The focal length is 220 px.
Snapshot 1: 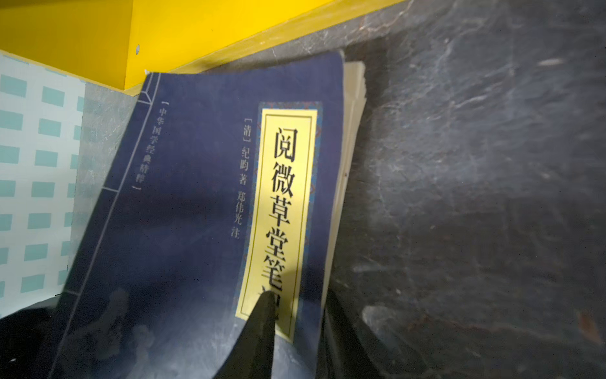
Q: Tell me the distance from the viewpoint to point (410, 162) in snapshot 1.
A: 3.2 inches.
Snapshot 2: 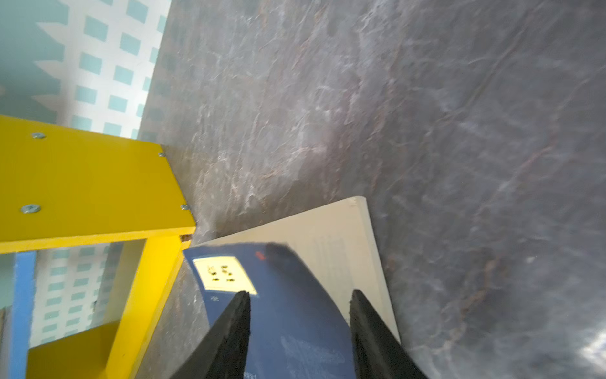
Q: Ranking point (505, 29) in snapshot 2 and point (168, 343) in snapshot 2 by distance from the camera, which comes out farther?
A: Point (168, 343) in snapshot 2.
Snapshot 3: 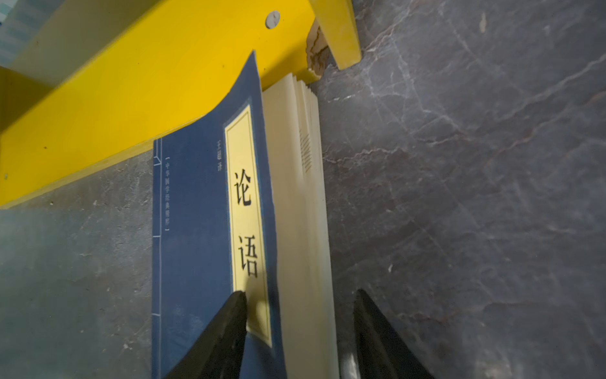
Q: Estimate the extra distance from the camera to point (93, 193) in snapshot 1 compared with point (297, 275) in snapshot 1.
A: 10.0 inches.
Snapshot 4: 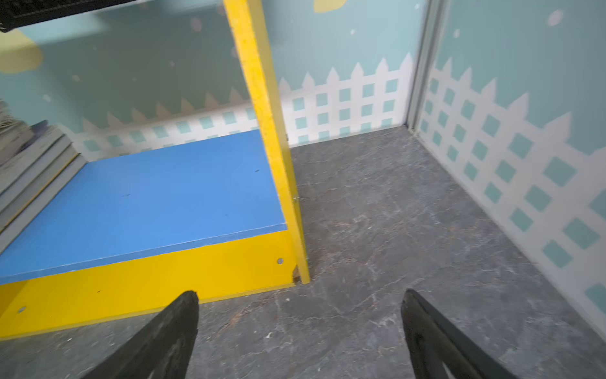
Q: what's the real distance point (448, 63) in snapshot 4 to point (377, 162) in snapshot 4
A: 9.3 inches.
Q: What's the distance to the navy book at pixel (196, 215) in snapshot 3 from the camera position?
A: 5.1 inches.
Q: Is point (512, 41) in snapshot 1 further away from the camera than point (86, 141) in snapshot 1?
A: No.
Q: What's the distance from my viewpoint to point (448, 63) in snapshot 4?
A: 17.7 inches.
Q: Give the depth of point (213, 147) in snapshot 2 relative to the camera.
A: 10.2 inches.
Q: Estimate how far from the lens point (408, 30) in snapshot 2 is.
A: 4.8 inches.
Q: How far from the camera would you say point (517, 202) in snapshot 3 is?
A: 3.3 inches.
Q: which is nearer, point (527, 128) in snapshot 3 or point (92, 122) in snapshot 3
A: Point (527, 128) in snapshot 3.
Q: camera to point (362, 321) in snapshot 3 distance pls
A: 3.4 inches.
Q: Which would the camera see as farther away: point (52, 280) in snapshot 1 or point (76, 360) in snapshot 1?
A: Point (52, 280) in snapshot 1.
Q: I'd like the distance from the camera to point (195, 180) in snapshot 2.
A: 11.1 inches.
